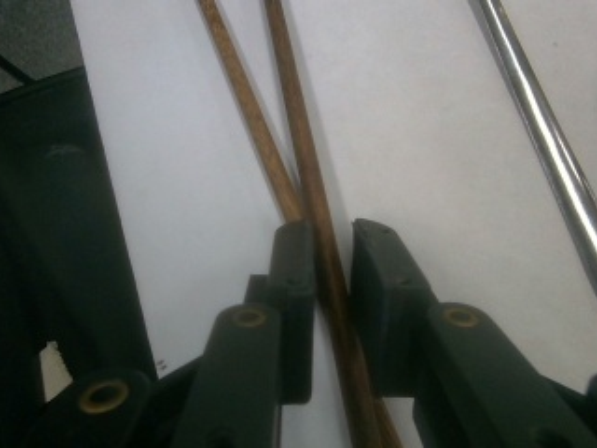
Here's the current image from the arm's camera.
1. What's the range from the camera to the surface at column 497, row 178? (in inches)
I'd estimate 4.6in.
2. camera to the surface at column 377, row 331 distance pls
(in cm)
Close to 7.2cm.
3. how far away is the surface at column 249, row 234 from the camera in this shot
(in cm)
Around 12.1cm.
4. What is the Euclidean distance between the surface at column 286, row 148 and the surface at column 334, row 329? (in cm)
Around 5.9cm, point to point.
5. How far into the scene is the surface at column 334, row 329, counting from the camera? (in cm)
That's 9.2cm.
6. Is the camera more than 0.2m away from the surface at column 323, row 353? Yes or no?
No
